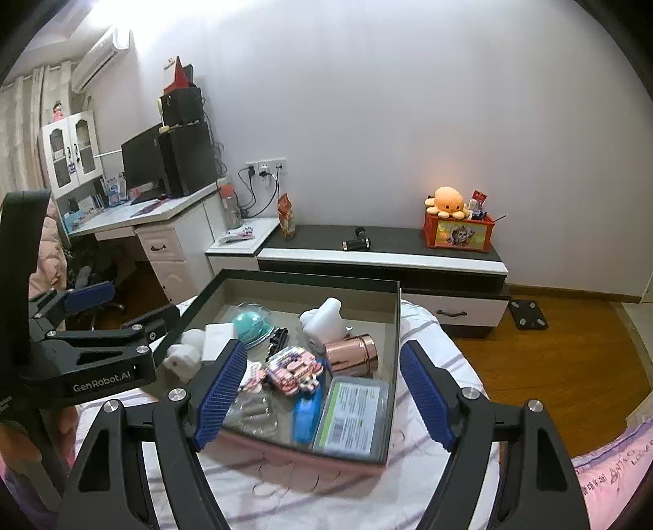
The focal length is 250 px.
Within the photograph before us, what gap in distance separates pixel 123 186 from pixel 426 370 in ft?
7.659

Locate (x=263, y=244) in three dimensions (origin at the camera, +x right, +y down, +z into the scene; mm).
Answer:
(-296, -174, 1232)

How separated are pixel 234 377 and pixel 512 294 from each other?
1.800 meters

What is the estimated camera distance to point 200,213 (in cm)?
114.4

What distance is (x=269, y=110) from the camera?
1.077 meters

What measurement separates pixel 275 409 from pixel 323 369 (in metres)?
0.069

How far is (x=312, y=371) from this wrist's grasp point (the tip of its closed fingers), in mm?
137

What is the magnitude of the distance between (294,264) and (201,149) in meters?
0.818

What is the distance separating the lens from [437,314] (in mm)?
1099

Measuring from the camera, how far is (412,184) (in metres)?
1.168

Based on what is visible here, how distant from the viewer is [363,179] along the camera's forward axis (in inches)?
47.65

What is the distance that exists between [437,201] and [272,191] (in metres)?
0.875

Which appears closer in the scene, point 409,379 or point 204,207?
point 409,379

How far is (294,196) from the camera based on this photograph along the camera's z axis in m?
1.346

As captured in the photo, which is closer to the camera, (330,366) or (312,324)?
(330,366)

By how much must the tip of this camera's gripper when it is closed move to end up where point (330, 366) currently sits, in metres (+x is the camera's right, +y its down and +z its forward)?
(0.008, 0.055, 0.126)

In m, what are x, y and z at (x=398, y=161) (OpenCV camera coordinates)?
(0.378, -0.589, 1.115)

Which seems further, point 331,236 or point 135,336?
point 331,236

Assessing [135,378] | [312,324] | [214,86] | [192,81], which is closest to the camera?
[135,378]

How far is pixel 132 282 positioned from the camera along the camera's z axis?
188.6cm

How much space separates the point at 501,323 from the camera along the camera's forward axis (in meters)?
1.163

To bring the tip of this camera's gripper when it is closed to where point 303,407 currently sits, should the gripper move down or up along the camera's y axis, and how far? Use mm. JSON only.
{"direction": "down", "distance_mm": 93}

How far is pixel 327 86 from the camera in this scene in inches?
37.62

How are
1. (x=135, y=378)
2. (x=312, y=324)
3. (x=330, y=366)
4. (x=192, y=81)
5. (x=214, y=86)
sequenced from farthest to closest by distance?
(x=214, y=86)
(x=192, y=81)
(x=312, y=324)
(x=330, y=366)
(x=135, y=378)

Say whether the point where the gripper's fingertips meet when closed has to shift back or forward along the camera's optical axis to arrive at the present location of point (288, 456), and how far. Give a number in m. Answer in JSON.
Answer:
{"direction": "forward", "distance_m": 0.050}

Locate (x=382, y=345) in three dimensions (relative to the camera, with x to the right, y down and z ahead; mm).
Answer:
(78, 85, 312)

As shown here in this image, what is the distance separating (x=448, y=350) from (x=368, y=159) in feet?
3.622
